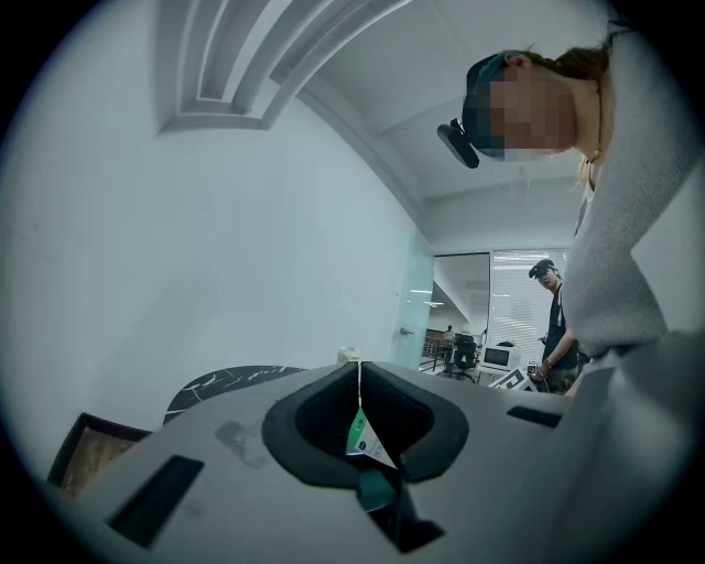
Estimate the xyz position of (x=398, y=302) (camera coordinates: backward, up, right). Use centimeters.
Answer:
(-183.2, -24.0, 47.7)

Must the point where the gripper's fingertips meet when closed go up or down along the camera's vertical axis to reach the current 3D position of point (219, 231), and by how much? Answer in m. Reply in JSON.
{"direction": "up", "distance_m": 0.297}

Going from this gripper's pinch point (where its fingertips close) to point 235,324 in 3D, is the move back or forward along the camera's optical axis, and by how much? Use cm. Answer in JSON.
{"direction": "forward", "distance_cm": 61.8}

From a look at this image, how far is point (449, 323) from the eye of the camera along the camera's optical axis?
3461mm

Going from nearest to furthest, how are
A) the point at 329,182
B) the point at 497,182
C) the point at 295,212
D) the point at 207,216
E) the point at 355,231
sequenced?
the point at 207,216
the point at 295,212
the point at 329,182
the point at 355,231
the point at 497,182

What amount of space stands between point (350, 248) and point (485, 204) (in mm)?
2480

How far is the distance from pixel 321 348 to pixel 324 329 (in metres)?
0.136

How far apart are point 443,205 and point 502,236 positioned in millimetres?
1193

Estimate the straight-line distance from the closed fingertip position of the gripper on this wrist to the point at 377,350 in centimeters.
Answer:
160.8

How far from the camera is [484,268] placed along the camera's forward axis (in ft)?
8.043

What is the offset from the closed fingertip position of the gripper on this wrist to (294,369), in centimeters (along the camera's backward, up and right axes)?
(-59.4, -36.4, -29.5)

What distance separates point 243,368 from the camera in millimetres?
537

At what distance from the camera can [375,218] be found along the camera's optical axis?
1.533 meters

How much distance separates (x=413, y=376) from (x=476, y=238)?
283.9 centimetres

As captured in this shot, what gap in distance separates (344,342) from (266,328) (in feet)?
2.059

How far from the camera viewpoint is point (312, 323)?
106.3 centimetres

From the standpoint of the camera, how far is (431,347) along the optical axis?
3.778 metres

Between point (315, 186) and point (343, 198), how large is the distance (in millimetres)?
255

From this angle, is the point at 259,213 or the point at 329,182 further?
the point at 329,182

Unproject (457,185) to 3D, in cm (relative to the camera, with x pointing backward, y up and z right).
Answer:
(-230.9, 160.3, 170.4)

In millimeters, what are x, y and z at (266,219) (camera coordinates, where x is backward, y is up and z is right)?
(-837, 345, -503)

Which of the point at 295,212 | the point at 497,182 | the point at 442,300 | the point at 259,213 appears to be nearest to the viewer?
the point at 259,213

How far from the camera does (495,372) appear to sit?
1.282 m

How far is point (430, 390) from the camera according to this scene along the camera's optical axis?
63mm

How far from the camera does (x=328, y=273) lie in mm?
1156

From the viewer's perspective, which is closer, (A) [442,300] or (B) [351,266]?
(B) [351,266]
